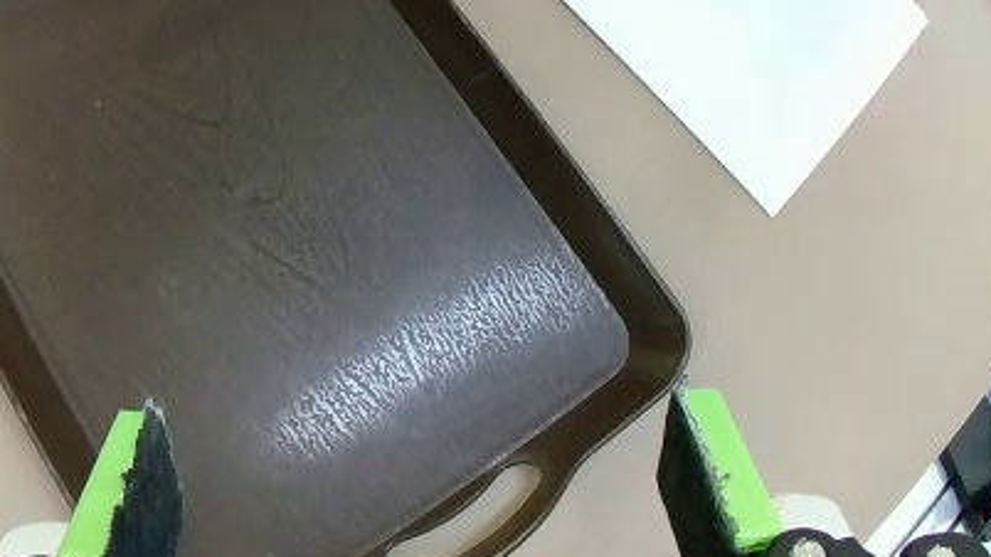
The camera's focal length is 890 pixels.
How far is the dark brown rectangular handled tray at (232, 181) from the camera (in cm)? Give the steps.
True size ≈ 28.9 cm
Opposite edges: (9, 386), (499, 72)
Size in pixels = √((499 - 9)² + (386 - 72)²) = 582 px
Depth = focal length × true size / size in pixels = 890 × 28.9 / 582 = 44.2 cm
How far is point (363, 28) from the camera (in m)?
0.477
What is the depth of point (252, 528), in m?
0.384
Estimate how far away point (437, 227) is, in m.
0.445
